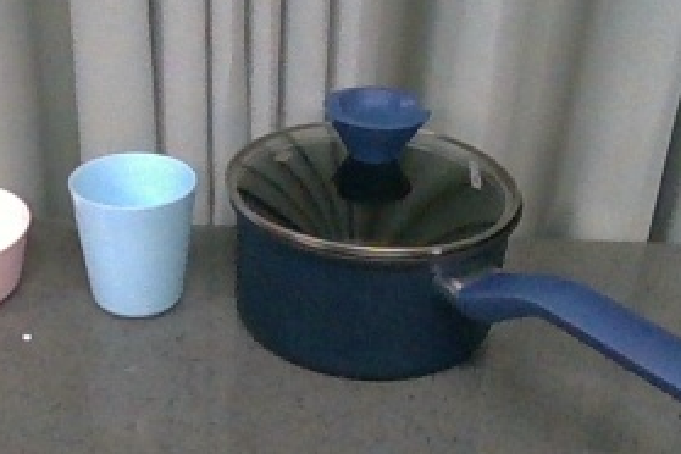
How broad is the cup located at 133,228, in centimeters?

6.4 cm.

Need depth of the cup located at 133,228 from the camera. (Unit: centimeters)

56.6 cm.

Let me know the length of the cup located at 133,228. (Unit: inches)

4.3 in.

